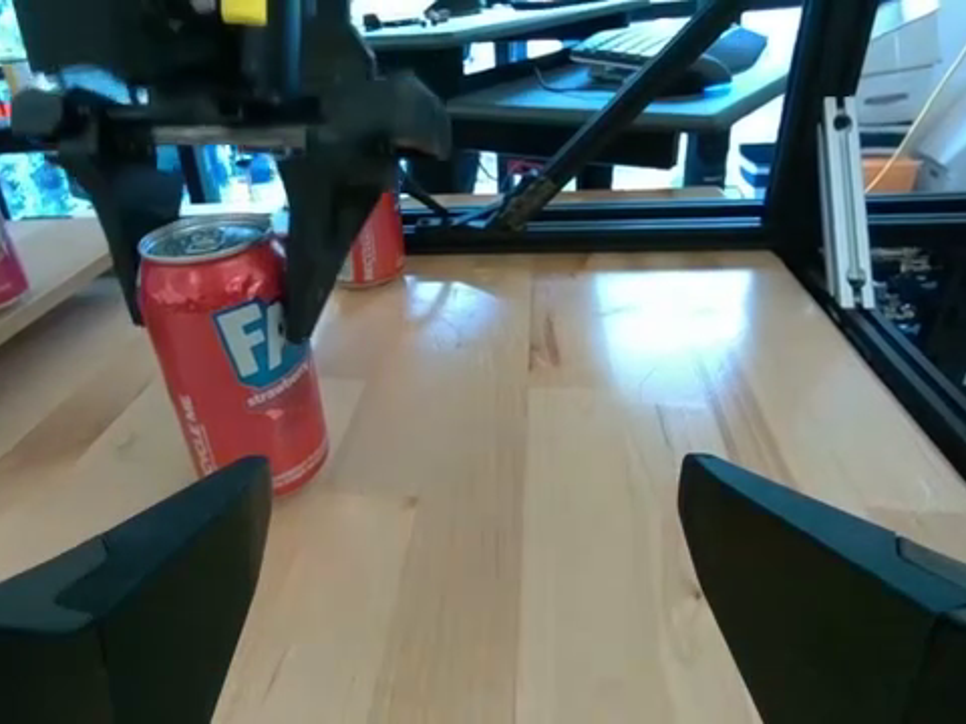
From the hand's current position, the red can at x=234, y=377 is to the left.
Measured along the approach axis, the fingertips are short of the red can at x=234, y=377 by 146 mm.
